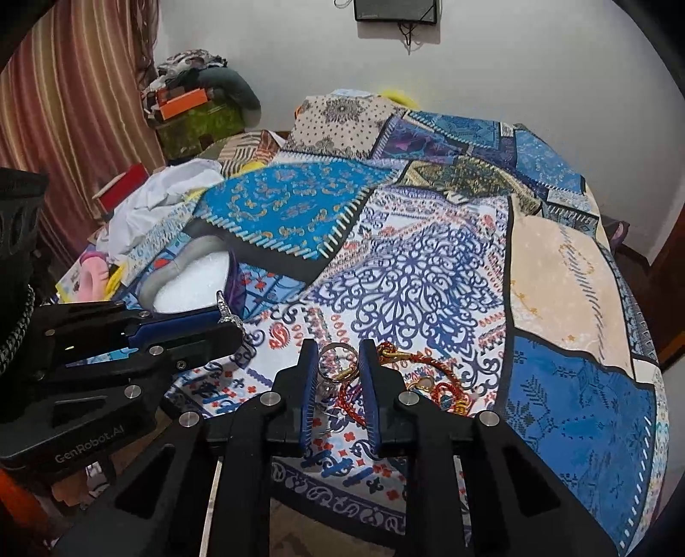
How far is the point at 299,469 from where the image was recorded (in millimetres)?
93

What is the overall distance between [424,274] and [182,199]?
75.5cm

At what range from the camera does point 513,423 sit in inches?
3.95

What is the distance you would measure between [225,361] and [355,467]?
0.306ft

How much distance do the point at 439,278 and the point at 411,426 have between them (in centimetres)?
11.7

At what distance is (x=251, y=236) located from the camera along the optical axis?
0.929ft

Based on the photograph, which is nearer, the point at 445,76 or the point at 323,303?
the point at 323,303

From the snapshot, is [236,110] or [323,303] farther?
[236,110]

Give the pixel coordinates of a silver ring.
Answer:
(336,364)

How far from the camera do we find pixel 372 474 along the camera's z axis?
0.091 m

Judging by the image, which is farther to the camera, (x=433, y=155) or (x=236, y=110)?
(x=236, y=110)

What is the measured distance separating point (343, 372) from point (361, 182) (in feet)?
0.939

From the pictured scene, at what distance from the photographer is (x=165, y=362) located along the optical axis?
0.296ft

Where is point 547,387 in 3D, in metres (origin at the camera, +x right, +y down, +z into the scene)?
(0.125, 0.061, 0.108)

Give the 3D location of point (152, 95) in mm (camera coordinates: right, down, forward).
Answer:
(-1167, -1208, 1068)

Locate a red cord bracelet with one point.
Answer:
[411,377]

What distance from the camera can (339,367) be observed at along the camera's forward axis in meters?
0.139

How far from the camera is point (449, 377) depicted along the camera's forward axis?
0.415 feet

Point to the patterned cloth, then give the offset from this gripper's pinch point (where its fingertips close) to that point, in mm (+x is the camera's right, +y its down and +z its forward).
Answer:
(428,274), offset (62, -43, 38)

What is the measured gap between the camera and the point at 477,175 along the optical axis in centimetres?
37.2
